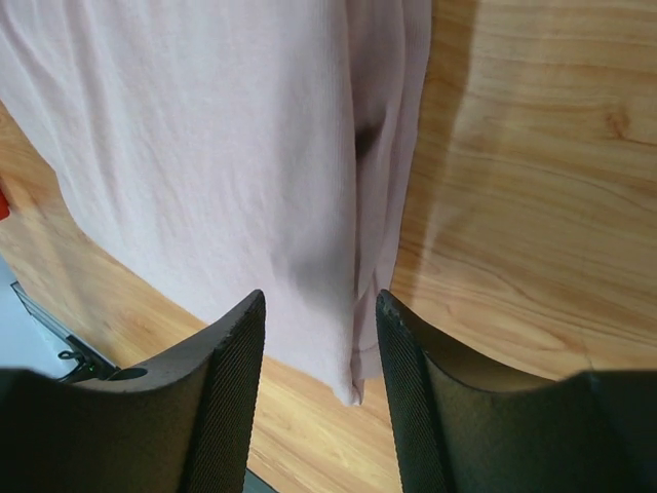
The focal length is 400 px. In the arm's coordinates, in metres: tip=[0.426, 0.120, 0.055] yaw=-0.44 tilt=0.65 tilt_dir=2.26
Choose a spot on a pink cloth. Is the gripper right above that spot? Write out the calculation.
Pink cloth: at (227, 141)
Going straight down, the gripper lands at: (321, 298)
Gap right in the image ≈ -0.044 m
Gap up in the image ≈ 0.051 m
Image right, in the arm's axes = (cos(yaw), sin(yaw)) = (cos(-0.44), sin(-0.44)) = (0.905, -0.426)
Image up, in the arm's axes = (-sin(yaw), cos(yaw)) = (0.426, 0.905)
Move = gap right × image right + gap up × image up = -0.044 × (0.905, -0.426) + 0.051 × (0.426, 0.905) = (-0.018, 0.065) m
New position = tip + move = (0.426, 0.120) + (-0.018, 0.065) = (0.408, 0.185) m
Length of the move = √((-0.018)² + 0.065²) = 0.067 m
Lined up (within 0.02 m)? 0.067 ≥ 0.02, so no
